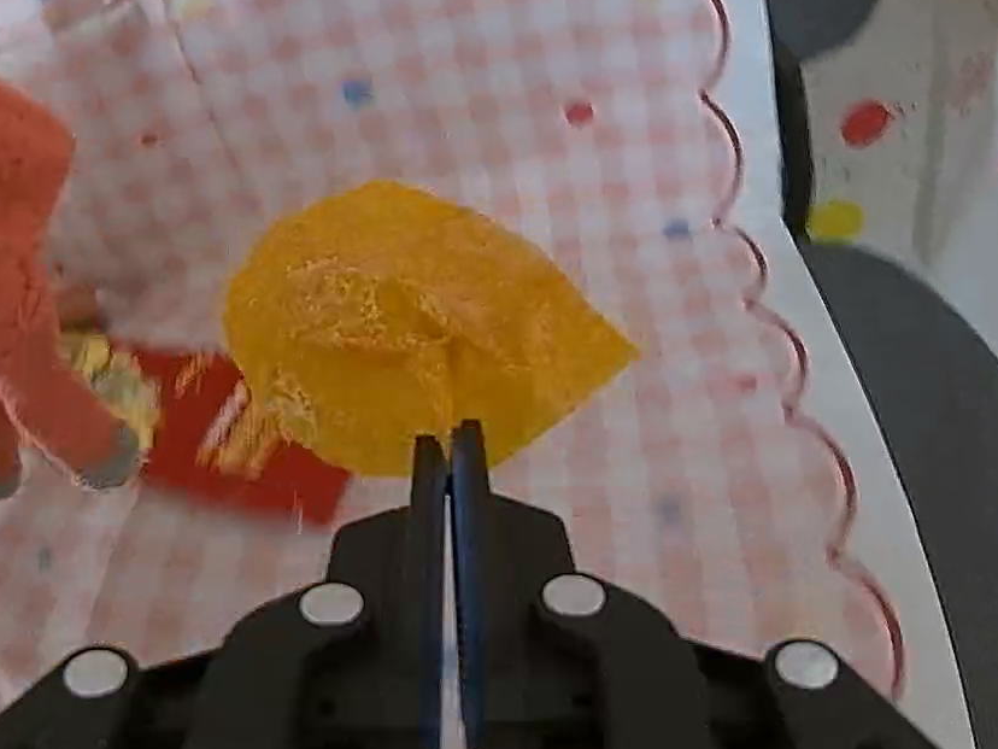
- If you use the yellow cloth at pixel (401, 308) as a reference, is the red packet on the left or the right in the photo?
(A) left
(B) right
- A
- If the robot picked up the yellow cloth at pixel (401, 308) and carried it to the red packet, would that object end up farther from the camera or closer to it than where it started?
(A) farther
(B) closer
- A
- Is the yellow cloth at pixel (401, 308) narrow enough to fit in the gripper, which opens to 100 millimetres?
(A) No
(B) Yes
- B
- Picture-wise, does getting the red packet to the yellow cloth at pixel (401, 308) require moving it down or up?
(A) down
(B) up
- B
